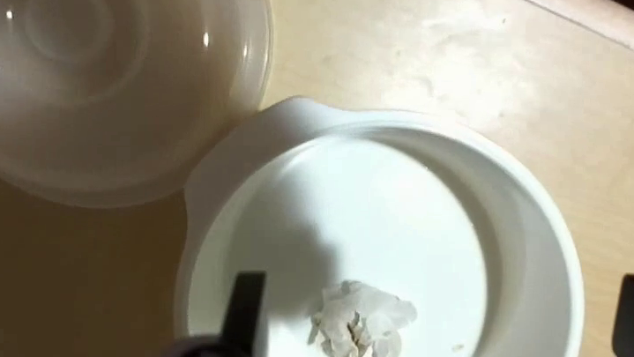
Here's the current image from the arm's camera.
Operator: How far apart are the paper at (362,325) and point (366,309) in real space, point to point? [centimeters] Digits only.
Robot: 1
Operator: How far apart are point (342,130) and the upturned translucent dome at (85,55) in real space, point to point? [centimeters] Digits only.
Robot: 14
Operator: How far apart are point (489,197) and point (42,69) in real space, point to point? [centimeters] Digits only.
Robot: 26
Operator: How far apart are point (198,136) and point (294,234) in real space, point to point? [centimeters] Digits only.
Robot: 9
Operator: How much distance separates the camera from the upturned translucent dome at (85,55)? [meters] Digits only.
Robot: 0.34
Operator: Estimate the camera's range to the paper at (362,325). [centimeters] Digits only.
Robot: 40
